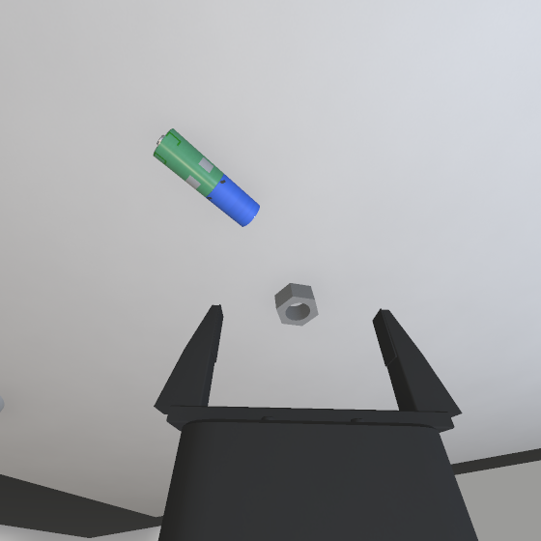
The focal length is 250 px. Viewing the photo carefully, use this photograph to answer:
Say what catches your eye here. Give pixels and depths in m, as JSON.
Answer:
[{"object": "nut", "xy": [298, 311], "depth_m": 0.176}, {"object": "battery", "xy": [205, 177], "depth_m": 0.109}]

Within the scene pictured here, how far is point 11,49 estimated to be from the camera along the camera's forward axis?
9.1cm

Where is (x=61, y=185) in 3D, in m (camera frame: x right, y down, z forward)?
(-0.101, -0.041, 0.120)

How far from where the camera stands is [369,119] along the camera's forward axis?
0.368ft

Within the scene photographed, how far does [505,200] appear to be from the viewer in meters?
0.141

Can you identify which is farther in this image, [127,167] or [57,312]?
[57,312]

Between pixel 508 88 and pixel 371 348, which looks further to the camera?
pixel 371 348

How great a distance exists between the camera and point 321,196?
13.2cm

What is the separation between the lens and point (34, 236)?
5.30 inches

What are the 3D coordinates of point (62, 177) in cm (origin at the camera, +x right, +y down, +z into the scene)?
(-9.8, -4.4, 11.8)

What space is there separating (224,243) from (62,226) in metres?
0.085

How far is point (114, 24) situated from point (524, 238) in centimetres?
23.7

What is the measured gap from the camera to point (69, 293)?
15.9cm

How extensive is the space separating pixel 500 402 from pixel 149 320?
0.409m

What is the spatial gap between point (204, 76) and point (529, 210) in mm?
189

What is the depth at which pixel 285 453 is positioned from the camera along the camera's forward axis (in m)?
0.084

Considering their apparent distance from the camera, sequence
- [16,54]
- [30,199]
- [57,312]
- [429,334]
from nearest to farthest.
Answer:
[16,54] < [30,199] < [57,312] < [429,334]

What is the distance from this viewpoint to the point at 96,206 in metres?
0.127
